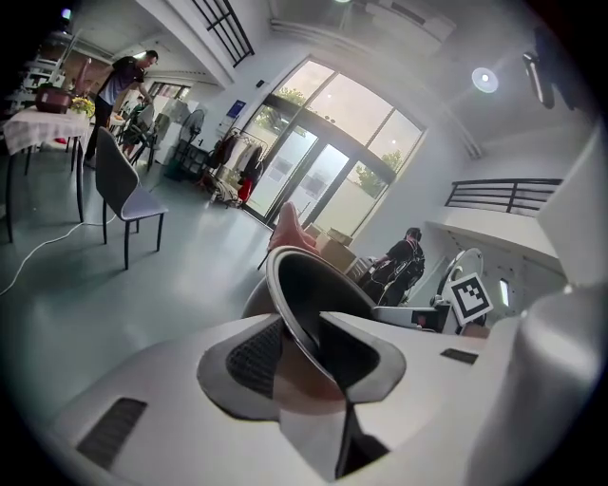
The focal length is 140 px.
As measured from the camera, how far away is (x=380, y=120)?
2426mm

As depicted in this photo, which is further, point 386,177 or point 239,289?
point 386,177

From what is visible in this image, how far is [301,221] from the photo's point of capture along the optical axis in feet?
10.349

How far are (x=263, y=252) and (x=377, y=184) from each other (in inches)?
109.41

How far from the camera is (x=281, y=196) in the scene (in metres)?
3.052

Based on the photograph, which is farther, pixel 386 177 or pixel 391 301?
pixel 386 177

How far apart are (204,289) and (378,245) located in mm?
3079

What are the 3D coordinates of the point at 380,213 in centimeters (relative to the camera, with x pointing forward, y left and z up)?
(270.9, -167.0, 61.1)

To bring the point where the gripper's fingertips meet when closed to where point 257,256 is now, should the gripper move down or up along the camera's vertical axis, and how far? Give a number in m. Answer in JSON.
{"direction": "down", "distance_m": 0.146}

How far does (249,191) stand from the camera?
2.755m

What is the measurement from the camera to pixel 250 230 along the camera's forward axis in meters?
2.520

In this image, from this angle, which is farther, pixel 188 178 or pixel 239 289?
pixel 188 178

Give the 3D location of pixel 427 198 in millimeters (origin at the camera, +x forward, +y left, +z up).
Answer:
(2486, -2845, 972)

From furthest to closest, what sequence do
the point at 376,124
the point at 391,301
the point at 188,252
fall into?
1. the point at 376,124
2. the point at 391,301
3. the point at 188,252

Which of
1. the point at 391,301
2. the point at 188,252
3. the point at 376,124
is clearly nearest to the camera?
the point at 188,252

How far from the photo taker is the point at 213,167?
2615 mm

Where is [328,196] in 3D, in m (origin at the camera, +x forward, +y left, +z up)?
(2.970, -0.612, 1.004)

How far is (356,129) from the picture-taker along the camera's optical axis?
8.372 feet

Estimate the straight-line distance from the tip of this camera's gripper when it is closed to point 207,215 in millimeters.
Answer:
2417

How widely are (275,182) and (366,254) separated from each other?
2518mm

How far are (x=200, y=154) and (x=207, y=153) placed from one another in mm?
161

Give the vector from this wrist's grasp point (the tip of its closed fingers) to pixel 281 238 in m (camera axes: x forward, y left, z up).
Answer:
(1.496, 0.212, 0.096)

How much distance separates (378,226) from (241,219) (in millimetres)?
2784

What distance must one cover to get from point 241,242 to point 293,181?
177.5 cm

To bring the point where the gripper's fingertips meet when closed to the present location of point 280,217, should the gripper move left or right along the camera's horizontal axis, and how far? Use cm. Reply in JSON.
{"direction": "left", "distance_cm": 23.8}

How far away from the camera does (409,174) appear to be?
244.9 cm

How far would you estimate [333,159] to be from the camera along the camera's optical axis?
2793 mm
